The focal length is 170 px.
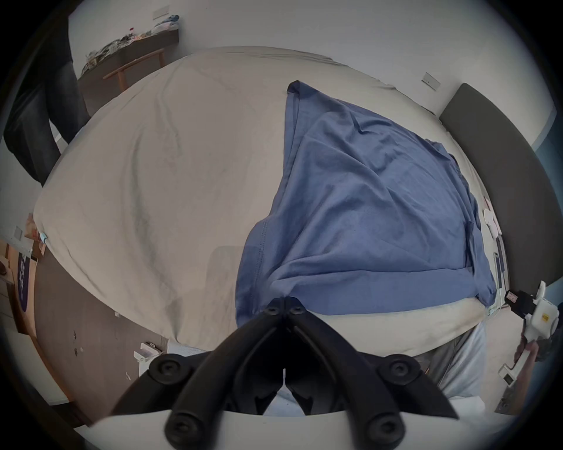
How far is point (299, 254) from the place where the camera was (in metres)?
0.168

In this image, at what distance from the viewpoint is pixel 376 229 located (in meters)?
0.199

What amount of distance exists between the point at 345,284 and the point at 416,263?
126 mm

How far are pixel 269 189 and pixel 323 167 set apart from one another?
8.9 centimetres

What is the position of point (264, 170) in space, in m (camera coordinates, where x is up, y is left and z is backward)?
(0.073, 0.022, -0.211)

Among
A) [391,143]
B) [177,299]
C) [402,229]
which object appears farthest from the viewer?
[391,143]

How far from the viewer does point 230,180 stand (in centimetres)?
19.8

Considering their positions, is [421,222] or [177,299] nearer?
[177,299]

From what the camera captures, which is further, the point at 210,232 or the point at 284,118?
the point at 284,118

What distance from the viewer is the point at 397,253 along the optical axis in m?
0.187

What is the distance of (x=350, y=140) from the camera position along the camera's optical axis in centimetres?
26.4

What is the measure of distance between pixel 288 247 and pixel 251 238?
4.0 cm

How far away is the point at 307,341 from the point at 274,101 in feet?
1.304

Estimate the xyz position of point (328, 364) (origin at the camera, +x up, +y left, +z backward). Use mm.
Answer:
(-54, -18, -48)

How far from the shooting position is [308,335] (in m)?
0.065

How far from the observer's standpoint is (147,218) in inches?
6.46

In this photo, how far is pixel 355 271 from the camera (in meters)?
0.173

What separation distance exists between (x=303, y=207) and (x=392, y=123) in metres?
0.393

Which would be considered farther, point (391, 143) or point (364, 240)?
point (391, 143)

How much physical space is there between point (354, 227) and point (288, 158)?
13.1cm

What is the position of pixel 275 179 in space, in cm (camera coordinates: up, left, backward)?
(6.0, 0.8, -20.8)

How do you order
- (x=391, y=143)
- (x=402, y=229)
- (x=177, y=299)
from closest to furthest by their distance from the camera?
(x=177, y=299) → (x=402, y=229) → (x=391, y=143)

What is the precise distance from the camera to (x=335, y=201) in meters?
0.201
